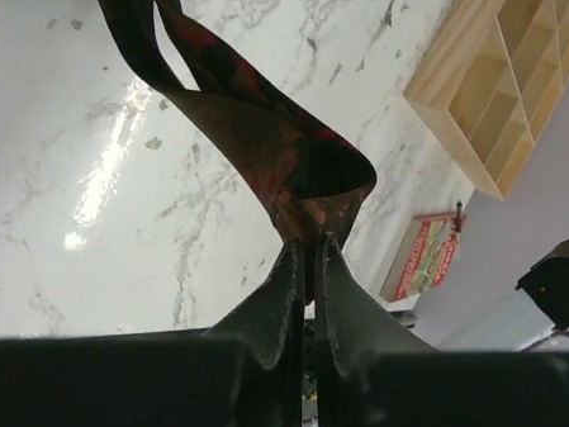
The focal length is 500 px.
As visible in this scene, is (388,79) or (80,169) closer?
(80,169)

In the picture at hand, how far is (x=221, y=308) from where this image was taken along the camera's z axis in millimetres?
448

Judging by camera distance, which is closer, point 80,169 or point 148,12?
point 148,12

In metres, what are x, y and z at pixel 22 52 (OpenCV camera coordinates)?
(-0.121, -0.074, 0.231)

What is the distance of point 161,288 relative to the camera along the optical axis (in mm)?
378

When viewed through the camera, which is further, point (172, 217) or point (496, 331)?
point (496, 331)

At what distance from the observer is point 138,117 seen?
0.29 meters

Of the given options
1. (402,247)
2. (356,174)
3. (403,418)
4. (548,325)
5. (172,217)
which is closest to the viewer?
(403,418)

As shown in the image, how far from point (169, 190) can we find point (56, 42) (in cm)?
12.3

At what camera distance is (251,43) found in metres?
0.33

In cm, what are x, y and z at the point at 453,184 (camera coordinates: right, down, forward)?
(26.4, -4.6, 76.1)

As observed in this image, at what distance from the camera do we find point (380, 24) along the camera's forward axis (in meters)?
0.43

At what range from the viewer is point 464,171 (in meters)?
0.77

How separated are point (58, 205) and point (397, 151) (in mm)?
387

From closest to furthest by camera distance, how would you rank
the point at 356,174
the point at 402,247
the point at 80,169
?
the point at 356,174, the point at 80,169, the point at 402,247

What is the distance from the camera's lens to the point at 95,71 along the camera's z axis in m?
0.26

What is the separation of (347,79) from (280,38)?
102 millimetres

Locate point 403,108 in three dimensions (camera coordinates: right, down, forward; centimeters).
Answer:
(13.0, -11.5, 52.9)

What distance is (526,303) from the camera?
47.4cm

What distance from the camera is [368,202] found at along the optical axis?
56.7 centimetres

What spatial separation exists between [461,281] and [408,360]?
925 millimetres

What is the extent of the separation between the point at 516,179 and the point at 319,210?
817 millimetres
